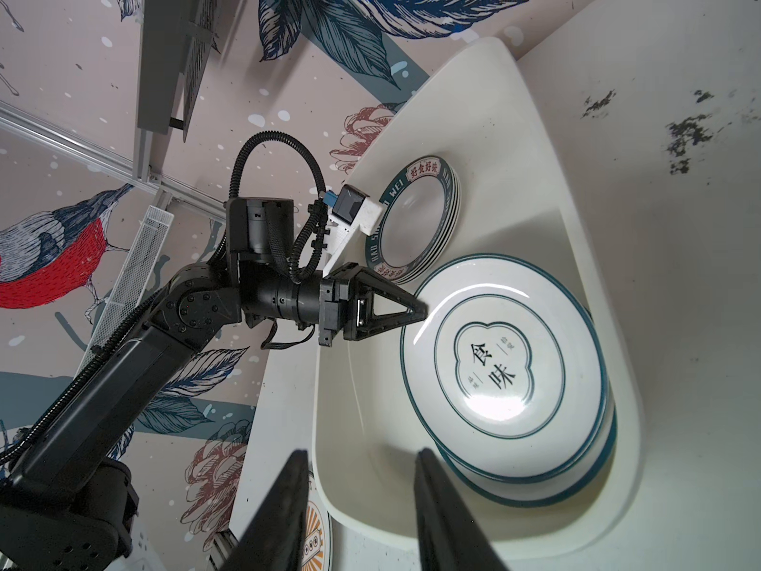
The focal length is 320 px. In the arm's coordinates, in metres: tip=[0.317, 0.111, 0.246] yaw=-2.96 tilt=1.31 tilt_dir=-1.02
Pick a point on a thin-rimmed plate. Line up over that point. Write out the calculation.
Thin-rimmed plate: at (503, 371)
Where the gripper would land: (643, 503)
Offset right in the picture ≈ -0.053 m
Offset up in the picture ≈ 0.094 m
Picture right, in the arm's axes = (cos(yaw), sin(yaw)) = (cos(-2.96), sin(-2.96)) = (-0.984, -0.181)
Picture up, in the arm's axes = (-sin(yaw), cos(yaw)) = (0.181, -0.984)
Move = offset right * picture right + offset up * picture up = -0.053 * (-0.984, -0.181) + 0.094 * (0.181, -0.984) = (0.069, -0.083) m
Goal = tip + move = (0.317, 0.111) + (0.069, -0.083) = (0.386, 0.028) m
Length of the move = sqrt(0.069^2 + (-0.083)^2) = 0.108 m
Lined up to begin with (within 0.02 m)? 0.108 >= 0.02, so no
